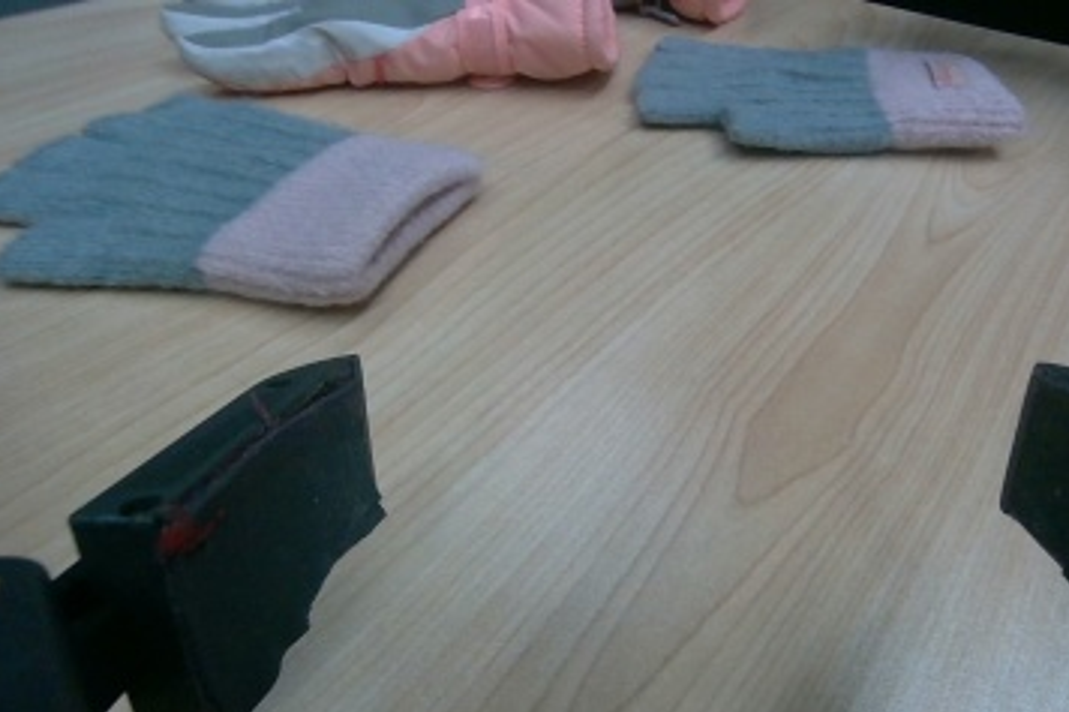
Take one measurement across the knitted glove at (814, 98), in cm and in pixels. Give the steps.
Real span: about 15.3 cm
Edge pixels: (638, 88), (1022, 111)
Apparent span = sqrt((1022 - 638)^2 + (111 - 88)^2) = 385 px
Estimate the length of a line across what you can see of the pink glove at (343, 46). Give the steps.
Real span: about 18.3 cm
Edge pixels: (178, 46), (617, 46)
Apparent span = 617 - 178 = 439 px
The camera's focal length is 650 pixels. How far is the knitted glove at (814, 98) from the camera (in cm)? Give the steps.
Depth = focal length * real span / apparent span = 650 * 15.3 / 385 = 25.8 cm
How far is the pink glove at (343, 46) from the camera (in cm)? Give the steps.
Depth = focal length * real span / apparent span = 650 * 18.3 / 439 = 27.1 cm
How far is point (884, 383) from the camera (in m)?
0.17
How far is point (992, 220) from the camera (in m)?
0.23
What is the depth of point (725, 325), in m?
0.18
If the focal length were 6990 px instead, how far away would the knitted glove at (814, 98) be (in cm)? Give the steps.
Depth = focal length * real span / apparent span = 6990 * 15.3 / 385 = 277.8 cm
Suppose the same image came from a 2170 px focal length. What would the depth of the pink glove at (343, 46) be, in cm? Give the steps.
Depth = focal length * real span / apparent span = 2170 * 18.3 / 439 = 90.5 cm
